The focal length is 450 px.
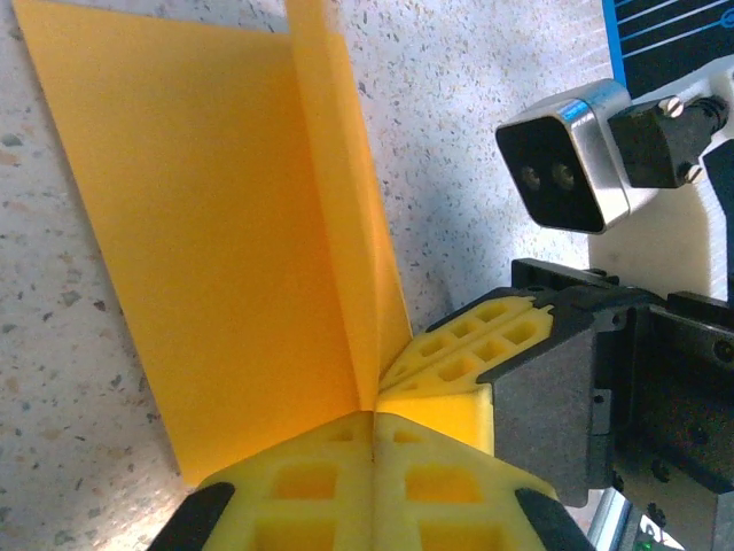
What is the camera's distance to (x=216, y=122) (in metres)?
0.117

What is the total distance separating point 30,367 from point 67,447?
0.017 metres

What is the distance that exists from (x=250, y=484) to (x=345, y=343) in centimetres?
8.3

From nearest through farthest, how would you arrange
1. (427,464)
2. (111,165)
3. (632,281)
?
(427,464) → (111,165) → (632,281)

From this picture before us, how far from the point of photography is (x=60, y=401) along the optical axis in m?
0.088

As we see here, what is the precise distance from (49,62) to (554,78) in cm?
31.0

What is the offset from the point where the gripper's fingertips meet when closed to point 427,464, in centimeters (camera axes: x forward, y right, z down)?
(-2.2, 0.8, -0.4)

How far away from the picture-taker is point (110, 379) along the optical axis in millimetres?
95

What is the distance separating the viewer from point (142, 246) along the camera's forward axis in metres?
0.101

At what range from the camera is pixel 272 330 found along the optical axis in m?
0.125

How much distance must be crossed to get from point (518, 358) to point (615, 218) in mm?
53

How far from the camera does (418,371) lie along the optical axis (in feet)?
0.465

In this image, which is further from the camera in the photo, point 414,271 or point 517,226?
point 517,226

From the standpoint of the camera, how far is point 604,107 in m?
0.125

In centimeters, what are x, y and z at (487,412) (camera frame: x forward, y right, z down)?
(12.1, 3.3, 3.7)

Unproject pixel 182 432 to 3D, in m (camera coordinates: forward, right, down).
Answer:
(0.105, -0.044, 0.037)

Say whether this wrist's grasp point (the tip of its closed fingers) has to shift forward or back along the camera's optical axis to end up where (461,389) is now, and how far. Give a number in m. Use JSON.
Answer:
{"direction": "forward", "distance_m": 0.030}

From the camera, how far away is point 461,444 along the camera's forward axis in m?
0.076

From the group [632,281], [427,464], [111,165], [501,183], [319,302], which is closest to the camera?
[427,464]

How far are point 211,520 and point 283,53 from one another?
12.6 centimetres

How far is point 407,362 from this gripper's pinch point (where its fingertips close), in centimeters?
5.8

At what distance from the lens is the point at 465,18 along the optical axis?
0.727 feet

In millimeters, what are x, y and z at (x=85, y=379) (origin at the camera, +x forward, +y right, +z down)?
(91, -58, 22)

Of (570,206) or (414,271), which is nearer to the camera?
(570,206)

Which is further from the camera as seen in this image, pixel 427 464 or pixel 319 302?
pixel 319 302

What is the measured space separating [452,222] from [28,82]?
15.4cm

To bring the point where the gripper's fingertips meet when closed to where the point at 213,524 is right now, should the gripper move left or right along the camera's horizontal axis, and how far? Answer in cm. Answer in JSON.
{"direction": "left", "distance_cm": 2.1}
